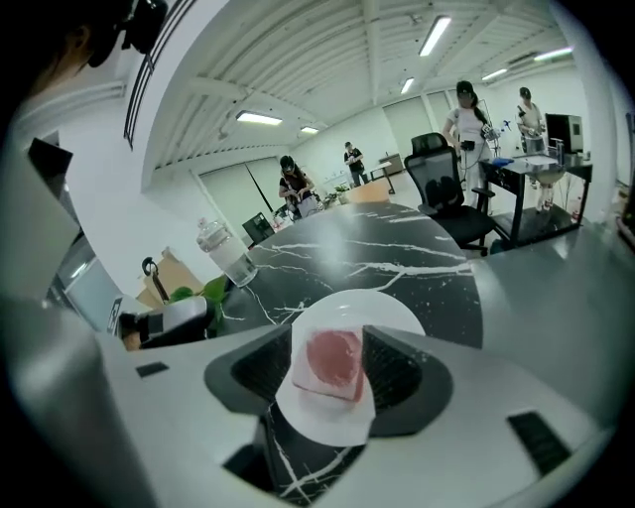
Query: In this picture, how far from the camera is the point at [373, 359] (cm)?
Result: 8.5 centimetres.
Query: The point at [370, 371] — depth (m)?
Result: 0.089 metres.
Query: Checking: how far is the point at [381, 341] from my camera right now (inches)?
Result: 3.0 inches.
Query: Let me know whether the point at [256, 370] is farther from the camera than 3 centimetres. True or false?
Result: True.
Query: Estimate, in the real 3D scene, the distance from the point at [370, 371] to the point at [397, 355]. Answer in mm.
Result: 43 millimetres.
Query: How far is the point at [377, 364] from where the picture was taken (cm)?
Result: 8.0 centimetres.
